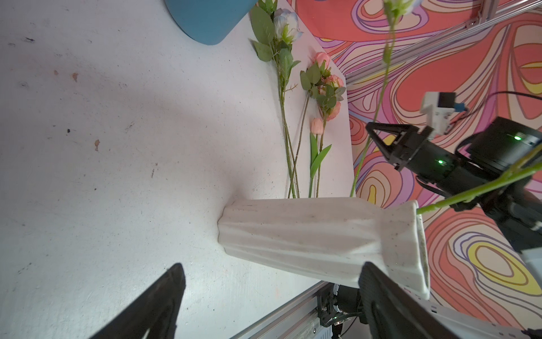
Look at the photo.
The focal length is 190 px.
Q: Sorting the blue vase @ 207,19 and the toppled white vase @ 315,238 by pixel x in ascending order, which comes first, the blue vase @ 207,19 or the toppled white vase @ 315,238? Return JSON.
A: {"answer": "the blue vase"}
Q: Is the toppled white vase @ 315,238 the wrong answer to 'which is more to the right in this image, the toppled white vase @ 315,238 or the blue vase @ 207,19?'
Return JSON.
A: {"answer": "no"}
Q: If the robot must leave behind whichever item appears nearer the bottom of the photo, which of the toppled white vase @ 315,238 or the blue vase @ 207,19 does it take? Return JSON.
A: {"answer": "the blue vase"}
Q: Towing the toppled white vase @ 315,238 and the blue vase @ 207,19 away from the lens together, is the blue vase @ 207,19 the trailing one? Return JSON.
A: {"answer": "no"}
